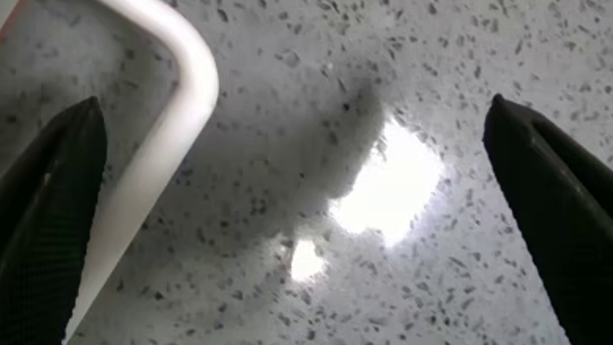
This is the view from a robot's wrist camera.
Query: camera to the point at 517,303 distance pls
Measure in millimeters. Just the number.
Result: 186
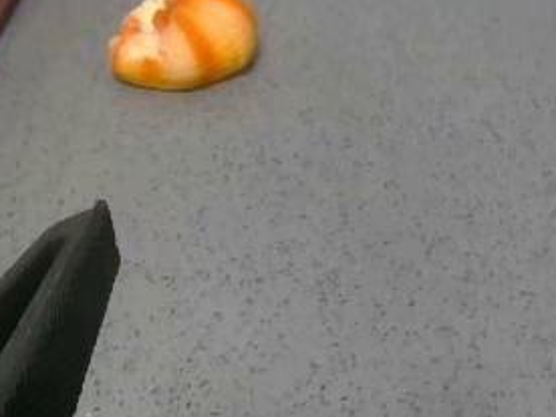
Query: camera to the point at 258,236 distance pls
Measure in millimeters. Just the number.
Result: 345
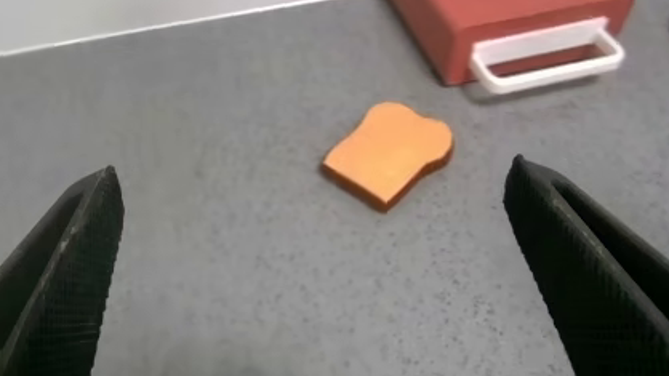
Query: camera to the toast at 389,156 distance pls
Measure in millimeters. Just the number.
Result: 508
